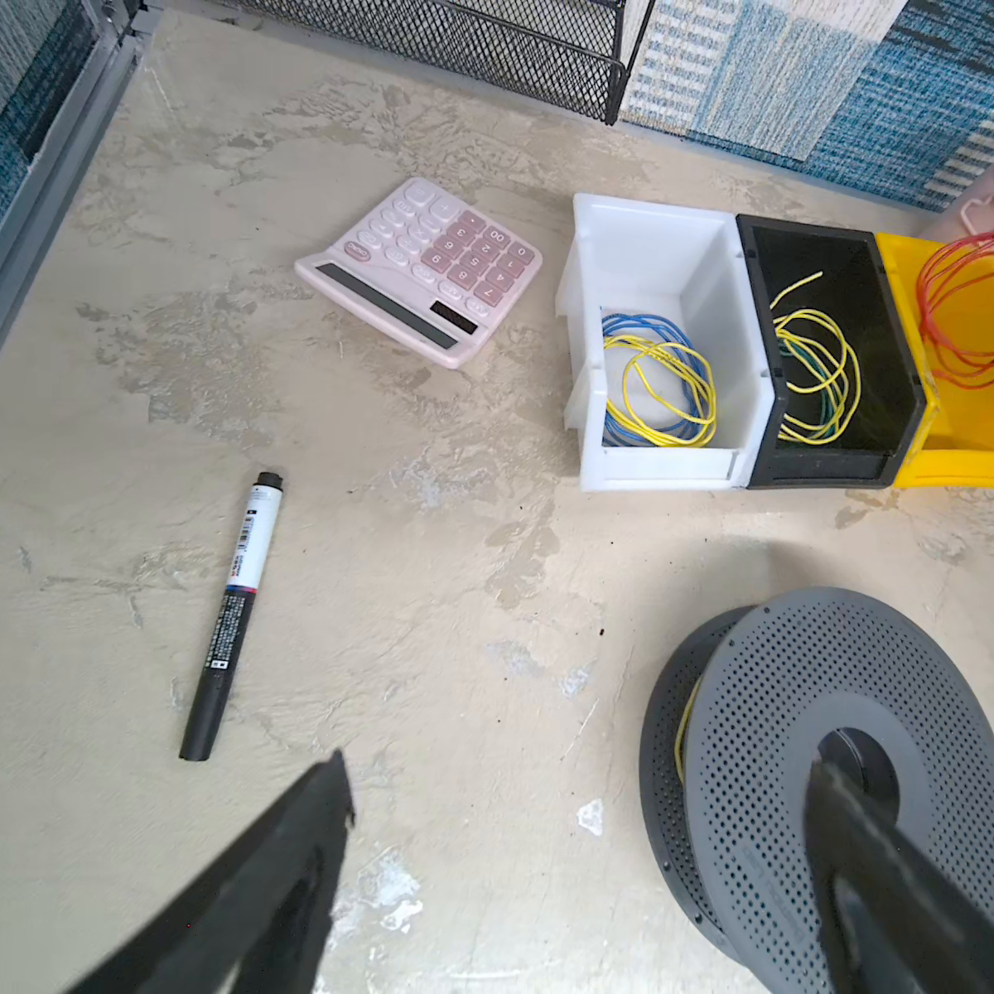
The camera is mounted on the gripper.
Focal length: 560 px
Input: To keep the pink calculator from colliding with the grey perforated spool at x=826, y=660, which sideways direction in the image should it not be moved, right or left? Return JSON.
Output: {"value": "right"}
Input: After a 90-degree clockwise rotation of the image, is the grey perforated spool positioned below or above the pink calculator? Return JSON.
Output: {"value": "below"}
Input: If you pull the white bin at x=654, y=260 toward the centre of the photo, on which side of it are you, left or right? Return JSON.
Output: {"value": "left"}
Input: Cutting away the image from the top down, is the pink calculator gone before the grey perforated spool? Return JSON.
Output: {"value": "yes"}
